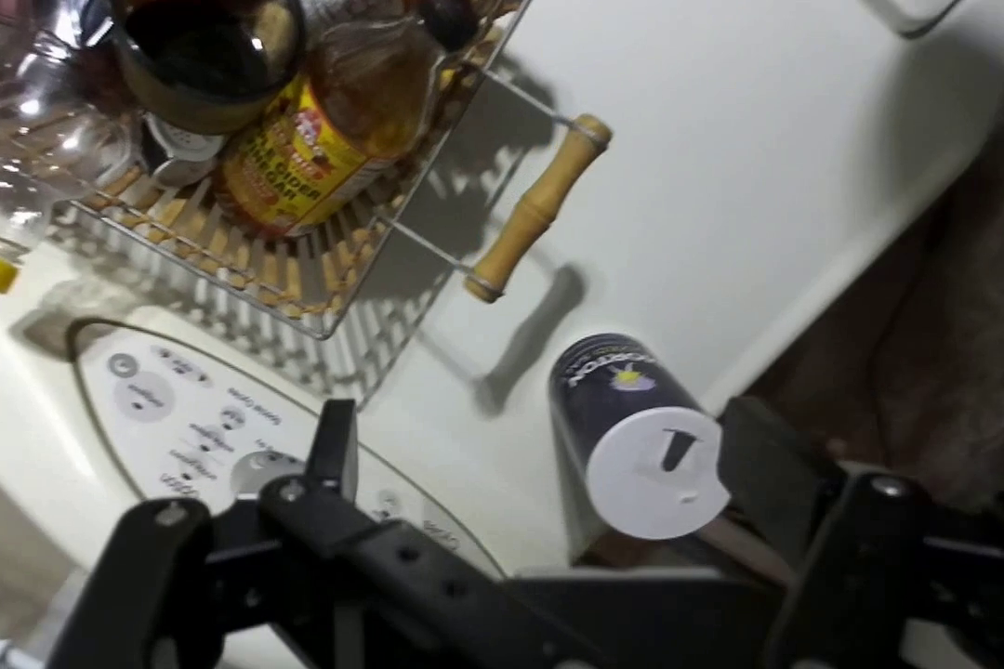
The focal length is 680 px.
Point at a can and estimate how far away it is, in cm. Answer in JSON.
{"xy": [642, 438], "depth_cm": 38.0}
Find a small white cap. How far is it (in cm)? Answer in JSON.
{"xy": [654, 503], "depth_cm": 39.4}
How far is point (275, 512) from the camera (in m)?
0.110
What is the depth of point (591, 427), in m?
0.404
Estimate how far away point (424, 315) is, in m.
0.502
